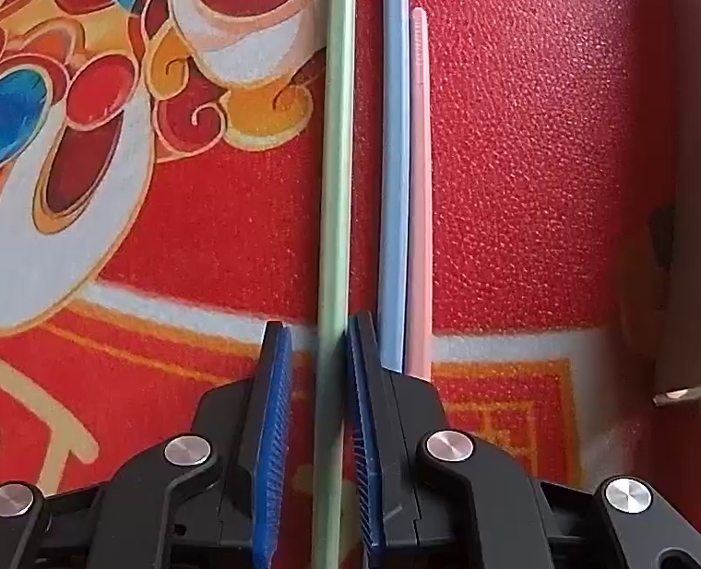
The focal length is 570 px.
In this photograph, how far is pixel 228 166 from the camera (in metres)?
0.14

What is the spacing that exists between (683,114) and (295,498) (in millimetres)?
141

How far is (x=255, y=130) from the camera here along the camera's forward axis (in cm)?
14.6

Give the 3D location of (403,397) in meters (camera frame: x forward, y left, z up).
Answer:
(0.088, -0.008, -0.018)

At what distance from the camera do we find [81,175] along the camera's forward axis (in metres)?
0.15

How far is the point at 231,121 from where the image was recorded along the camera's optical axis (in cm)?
14.7

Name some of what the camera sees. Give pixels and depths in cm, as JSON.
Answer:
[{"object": "blue chopstick", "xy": [394, 110], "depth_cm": 14.0}, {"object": "green chopstick", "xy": [336, 147], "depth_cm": 13.8}]

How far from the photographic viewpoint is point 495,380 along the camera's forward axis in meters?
0.13

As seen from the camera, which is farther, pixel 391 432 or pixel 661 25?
pixel 661 25

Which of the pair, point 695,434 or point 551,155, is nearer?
point 695,434

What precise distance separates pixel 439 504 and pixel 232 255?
0.283 ft

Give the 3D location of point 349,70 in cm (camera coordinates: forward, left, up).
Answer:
(14.4, 0.0, 5.7)

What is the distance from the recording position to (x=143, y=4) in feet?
0.53

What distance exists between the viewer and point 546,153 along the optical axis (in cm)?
13.9

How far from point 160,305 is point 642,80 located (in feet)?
0.48

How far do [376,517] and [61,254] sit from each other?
0.12 m

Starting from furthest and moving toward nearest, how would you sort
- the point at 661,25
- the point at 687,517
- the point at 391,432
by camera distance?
the point at 661,25 > the point at 687,517 > the point at 391,432

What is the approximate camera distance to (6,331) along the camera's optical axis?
0.448ft
